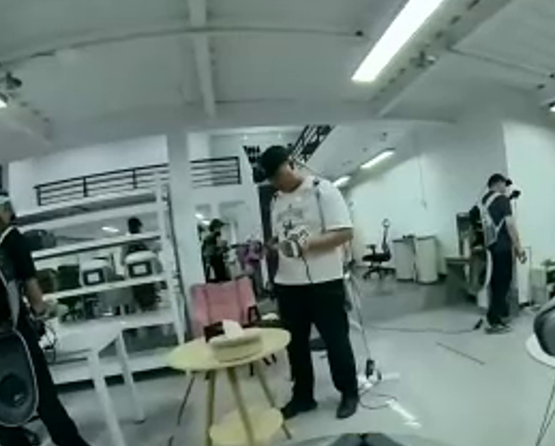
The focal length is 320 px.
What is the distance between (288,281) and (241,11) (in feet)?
6.074

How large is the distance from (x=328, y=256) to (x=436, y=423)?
1.135 metres

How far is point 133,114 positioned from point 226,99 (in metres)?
1.024

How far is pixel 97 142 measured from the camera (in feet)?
11.437

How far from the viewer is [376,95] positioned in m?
3.514

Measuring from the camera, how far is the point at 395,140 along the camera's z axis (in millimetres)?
4658

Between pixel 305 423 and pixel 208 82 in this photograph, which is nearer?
pixel 305 423

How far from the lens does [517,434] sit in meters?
1.107

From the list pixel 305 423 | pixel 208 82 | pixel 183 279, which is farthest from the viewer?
pixel 183 279

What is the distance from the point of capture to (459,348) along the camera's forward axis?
7.596 feet

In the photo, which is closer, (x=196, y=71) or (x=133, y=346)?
(x=196, y=71)

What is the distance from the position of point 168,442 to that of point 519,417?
211.3cm

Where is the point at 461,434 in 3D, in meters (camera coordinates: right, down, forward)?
(0.916, 1.089, 1.266)

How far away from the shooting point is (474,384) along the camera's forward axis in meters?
1.694

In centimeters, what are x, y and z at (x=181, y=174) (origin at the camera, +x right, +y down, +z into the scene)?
(-102.6, -51.6, 348.9)

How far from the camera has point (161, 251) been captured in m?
3.107

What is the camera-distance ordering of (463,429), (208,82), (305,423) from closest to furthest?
(463,429), (305,423), (208,82)

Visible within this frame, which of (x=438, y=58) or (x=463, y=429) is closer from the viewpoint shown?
(x=463, y=429)

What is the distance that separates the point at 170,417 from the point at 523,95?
15.773 ft

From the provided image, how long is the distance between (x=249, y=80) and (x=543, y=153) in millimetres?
3351

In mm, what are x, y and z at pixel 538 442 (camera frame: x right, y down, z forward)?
(1176, 1012, 970)

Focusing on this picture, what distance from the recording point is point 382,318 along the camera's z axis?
3.754 m

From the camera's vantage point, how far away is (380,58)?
2.143 metres
